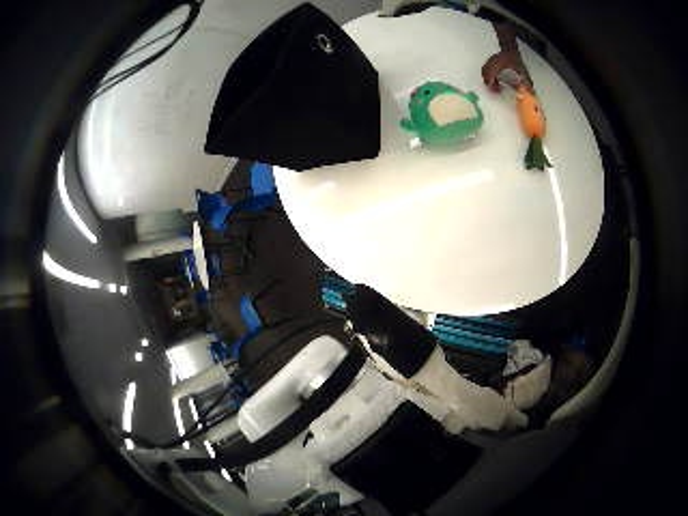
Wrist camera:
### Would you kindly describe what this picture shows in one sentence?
A fisheye view shows a room with a white table holding a couple of small colourful toys, a large black angular object at the top, and white and black equipment below.

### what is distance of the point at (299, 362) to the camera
roughly 17.9 cm

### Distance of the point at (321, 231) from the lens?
roughly 45.5 cm

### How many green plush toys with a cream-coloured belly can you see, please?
There is one green plush toy with a cream-coloured belly.

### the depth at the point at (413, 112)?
roughly 20.5 cm

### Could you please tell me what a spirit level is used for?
A spirit level is used to check whether a surface is perfectly horizontal or vertical.

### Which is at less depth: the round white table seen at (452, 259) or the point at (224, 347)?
the round white table seen at (452, 259)

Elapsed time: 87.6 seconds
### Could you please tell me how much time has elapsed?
The elapsed time is 87.6 seconds.

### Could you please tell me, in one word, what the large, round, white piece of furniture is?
Table

